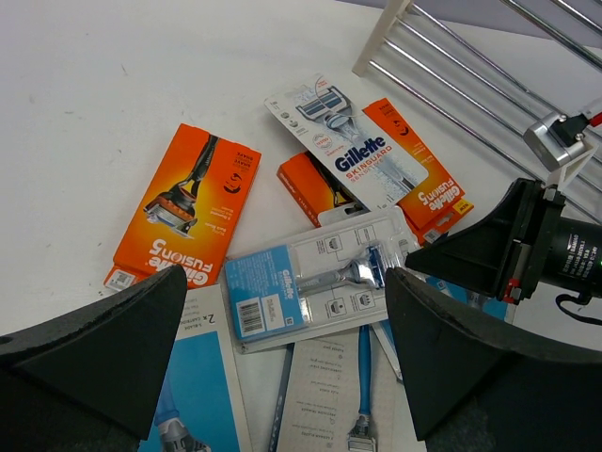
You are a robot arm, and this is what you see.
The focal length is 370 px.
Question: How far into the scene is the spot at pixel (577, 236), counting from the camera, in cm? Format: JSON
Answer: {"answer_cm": 27.6}

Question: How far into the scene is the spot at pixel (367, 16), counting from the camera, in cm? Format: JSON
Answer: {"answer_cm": 60.7}

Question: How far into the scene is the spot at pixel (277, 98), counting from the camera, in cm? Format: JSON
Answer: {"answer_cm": 45.5}

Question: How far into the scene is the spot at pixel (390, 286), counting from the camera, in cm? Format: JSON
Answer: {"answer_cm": 14.3}

